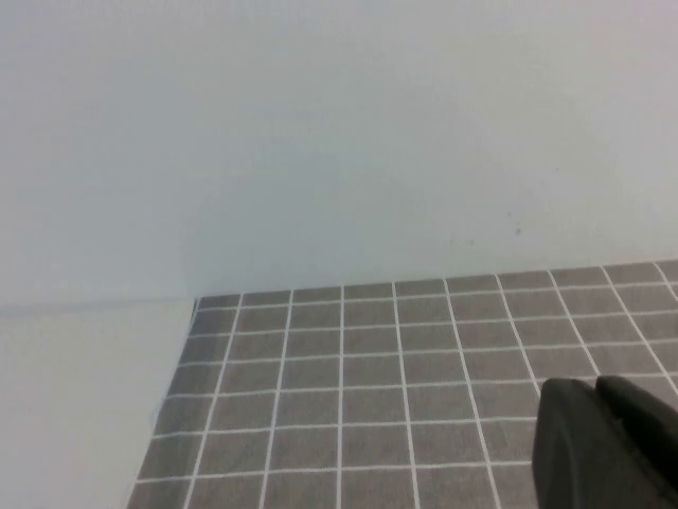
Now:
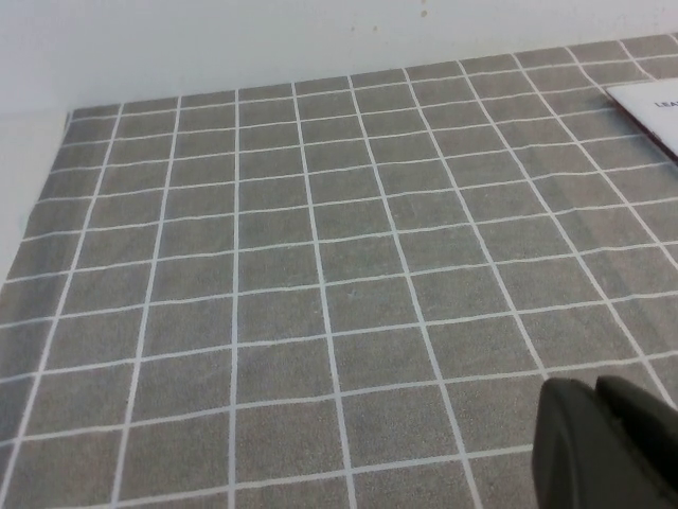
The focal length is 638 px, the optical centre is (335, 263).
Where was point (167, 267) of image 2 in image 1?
[279, 485]
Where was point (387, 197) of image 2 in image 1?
[482, 424]
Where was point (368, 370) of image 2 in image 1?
out of view
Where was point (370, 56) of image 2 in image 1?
[465, 263]
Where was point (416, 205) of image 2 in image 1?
[511, 436]
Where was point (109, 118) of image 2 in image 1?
[230, 310]
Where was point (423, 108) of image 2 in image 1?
[515, 322]
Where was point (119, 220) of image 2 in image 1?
[237, 425]
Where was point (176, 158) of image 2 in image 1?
[288, 359]
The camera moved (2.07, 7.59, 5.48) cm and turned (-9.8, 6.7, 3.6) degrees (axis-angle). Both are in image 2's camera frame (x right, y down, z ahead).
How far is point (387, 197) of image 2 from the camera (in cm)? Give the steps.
Same point in image 1: (482, 424)
Lens distortion: small
Without the rotation = (482, 424) rotated by (9.8, -6.7, -3.6) degrees = (408, 303)
Shift in y = 303 - 197 = 106 px
Pixels from centre = 303 - 263 = 40 px
Depth = (focal length * move down - pixels from centre * move ahead) / shift = (638 * 7.59 - 40 * 5.48) / 106 = (4842.42 - 219.2) / 106 = 4623.22 / 106 = 43.6 cm
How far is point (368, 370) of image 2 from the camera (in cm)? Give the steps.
Same point in image 1: out of view, so can't triangulate
Estimated depth ≈ 32.2 cm
